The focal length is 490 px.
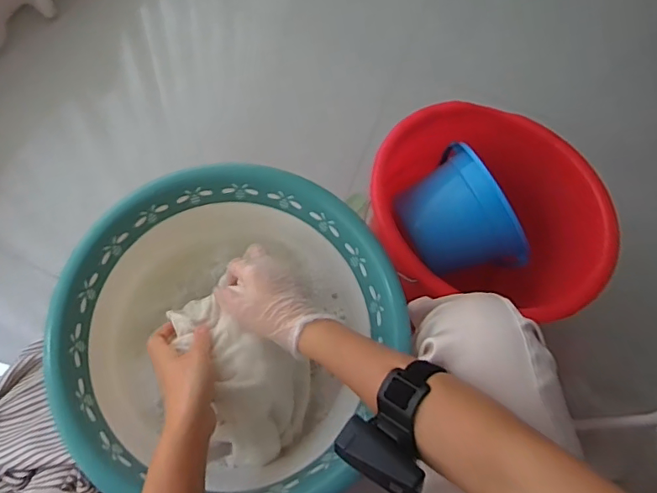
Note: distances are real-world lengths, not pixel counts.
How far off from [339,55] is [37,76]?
5.238ft

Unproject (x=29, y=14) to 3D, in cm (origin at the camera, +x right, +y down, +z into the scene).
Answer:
(-75.2, -58.1, 109.7)

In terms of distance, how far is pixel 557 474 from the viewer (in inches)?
14.19

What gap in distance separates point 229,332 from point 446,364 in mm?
222

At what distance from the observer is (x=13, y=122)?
116.7 cm

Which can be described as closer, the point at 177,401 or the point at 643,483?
the point at 177,401

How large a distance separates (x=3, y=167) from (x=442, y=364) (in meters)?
1.20

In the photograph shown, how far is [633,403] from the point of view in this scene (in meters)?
0.80

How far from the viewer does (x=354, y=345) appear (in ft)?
1.56

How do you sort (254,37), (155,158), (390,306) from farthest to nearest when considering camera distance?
(254,37)
(155,158)
(390,306)

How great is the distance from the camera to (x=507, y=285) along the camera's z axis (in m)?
0.80

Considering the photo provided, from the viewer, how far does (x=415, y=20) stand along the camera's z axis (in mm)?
2276

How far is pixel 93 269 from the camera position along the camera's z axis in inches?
21.15

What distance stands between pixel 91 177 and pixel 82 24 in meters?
0.51

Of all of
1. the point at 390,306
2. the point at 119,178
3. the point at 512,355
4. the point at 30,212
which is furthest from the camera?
the point at 119,178

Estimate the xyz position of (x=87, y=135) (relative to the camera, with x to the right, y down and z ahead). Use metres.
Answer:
(-0.800, -0.367, 1.519)

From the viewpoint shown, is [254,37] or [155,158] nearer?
[155,158]

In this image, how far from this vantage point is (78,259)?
51.2cm

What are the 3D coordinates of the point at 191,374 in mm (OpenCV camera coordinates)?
(-132, 118, 472)

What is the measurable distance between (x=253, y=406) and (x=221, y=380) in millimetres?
42

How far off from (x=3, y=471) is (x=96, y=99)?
3.896 feet

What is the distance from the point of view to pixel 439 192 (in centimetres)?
80.1

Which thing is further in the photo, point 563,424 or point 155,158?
point 155,158
